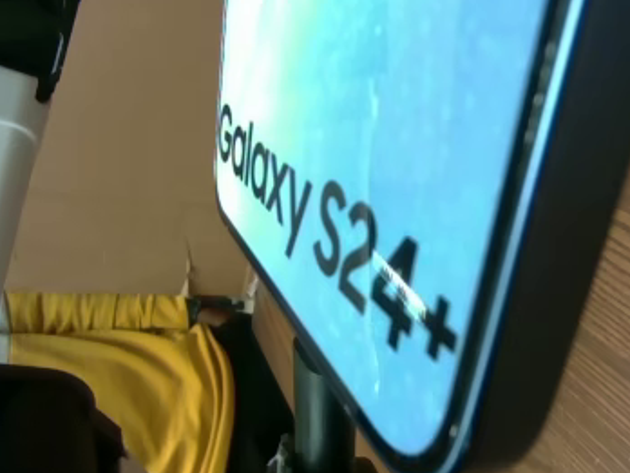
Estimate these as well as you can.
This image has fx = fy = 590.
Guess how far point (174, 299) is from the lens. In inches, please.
37.5 in
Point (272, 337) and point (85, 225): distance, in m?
0.314 m
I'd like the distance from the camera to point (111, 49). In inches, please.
30.8 in
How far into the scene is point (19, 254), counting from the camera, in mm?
841 mm
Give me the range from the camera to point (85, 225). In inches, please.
33.5 in
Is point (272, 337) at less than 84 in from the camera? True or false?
true
